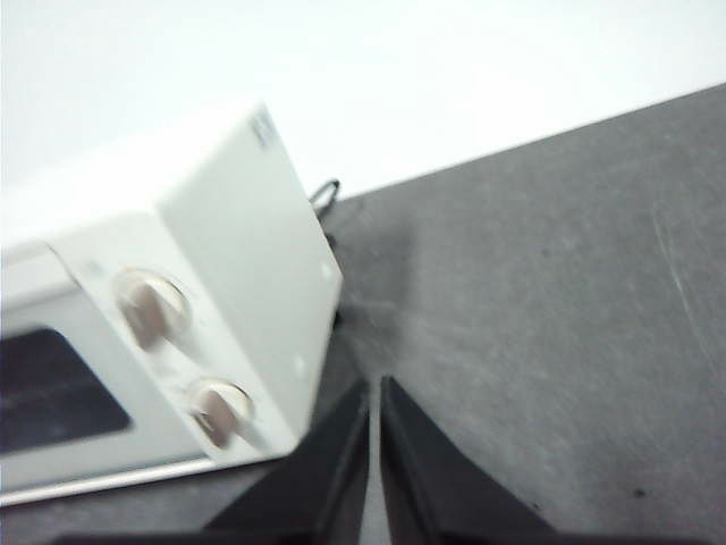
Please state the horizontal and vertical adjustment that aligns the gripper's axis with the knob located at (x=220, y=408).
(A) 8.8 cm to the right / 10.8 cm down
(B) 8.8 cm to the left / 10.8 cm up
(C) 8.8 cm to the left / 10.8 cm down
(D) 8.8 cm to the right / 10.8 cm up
C
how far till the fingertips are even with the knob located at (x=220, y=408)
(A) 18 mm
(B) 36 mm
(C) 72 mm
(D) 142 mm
D
